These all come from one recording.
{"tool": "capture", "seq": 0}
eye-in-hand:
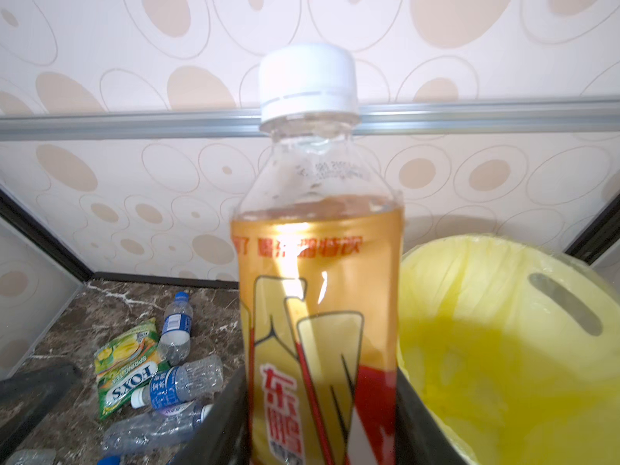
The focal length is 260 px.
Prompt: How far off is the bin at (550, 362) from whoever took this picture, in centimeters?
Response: 35.2

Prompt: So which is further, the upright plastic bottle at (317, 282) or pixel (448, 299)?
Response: pixel (448, 299)

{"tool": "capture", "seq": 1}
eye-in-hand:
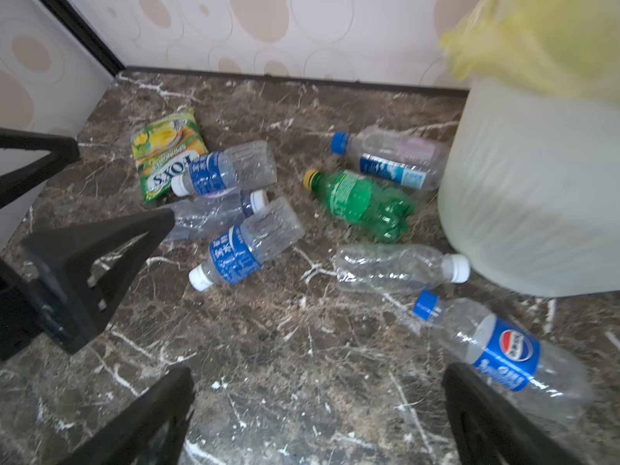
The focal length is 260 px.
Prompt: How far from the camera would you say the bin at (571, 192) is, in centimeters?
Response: 14.8

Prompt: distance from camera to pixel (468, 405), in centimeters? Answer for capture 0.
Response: 46.5

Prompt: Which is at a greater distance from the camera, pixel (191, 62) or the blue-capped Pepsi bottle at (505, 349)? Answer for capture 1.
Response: pixel (191, 62)

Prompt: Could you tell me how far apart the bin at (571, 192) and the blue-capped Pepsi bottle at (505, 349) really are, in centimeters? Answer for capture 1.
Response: 16.0

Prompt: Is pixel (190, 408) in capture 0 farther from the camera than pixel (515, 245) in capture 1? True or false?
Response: True.

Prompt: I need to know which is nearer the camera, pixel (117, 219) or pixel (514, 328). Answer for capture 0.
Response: pixel (514, 328)

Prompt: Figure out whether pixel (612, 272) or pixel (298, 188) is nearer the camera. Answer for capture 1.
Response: pixel (612, 272)

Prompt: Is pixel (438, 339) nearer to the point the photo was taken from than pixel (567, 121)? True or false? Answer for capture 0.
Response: False.

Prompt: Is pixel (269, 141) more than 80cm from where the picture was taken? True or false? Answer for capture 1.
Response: False.

